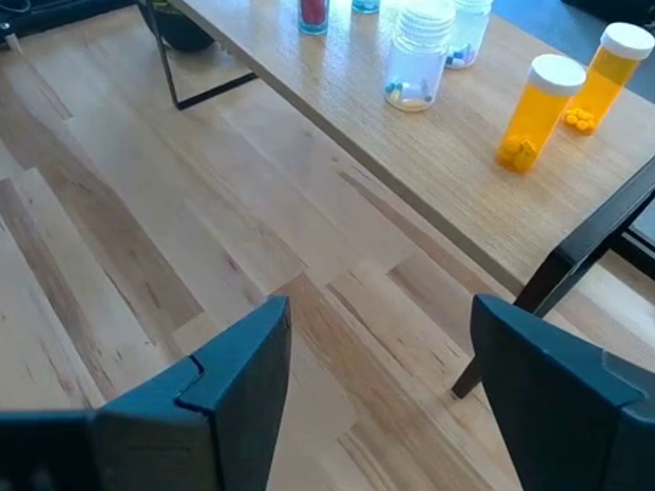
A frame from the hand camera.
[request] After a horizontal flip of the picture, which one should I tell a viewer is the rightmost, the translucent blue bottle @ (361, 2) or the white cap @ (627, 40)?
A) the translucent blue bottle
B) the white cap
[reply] A
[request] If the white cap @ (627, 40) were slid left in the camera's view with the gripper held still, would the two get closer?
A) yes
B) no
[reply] A
